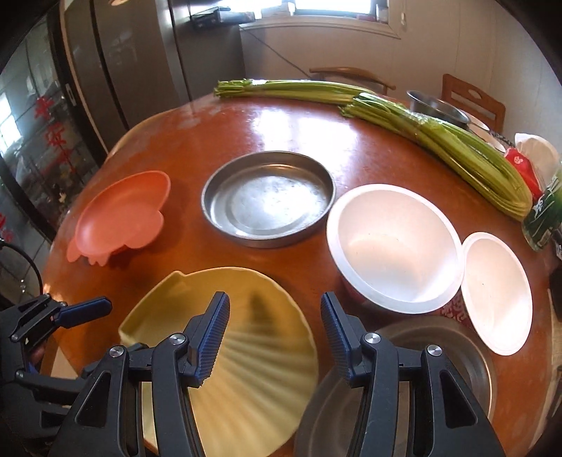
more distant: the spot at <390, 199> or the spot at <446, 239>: spot at <390, 199>
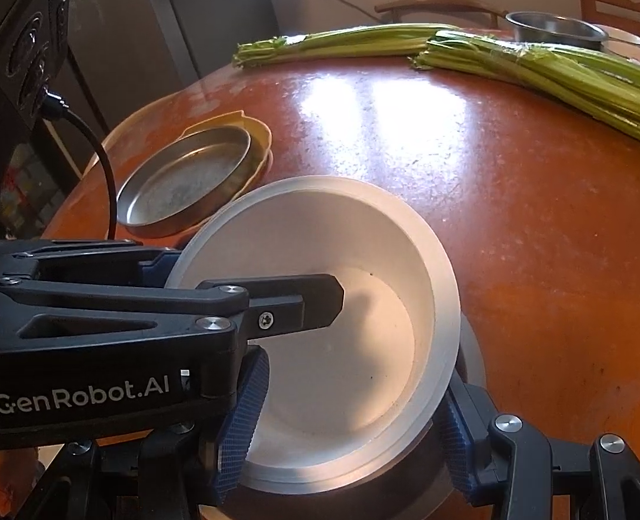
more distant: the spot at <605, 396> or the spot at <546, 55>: spot at <546, 55>
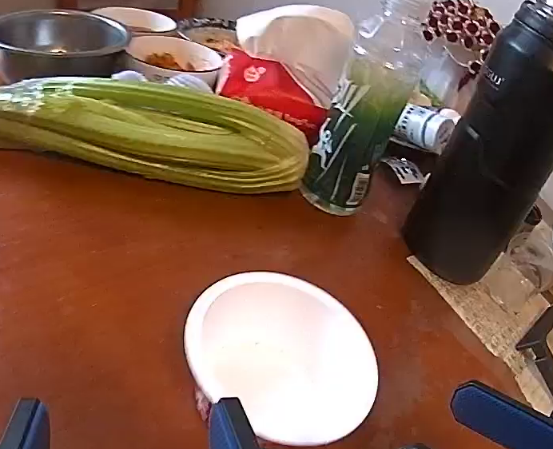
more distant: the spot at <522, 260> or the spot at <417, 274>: spot at <522, 260>
